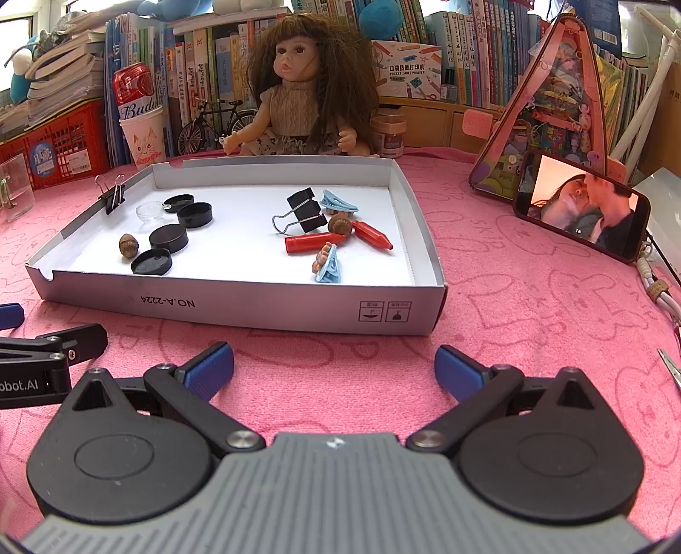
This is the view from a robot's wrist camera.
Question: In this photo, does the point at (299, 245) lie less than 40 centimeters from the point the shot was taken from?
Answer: Yes

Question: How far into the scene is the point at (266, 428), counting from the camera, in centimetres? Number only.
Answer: 12.7

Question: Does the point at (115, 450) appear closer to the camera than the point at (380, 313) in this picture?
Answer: Yes

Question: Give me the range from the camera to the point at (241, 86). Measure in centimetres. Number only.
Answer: 46.5

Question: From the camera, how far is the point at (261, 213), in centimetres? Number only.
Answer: 28.9

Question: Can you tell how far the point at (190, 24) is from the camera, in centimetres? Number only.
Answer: 37.3

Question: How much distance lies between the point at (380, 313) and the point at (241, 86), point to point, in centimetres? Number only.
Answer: 49.4

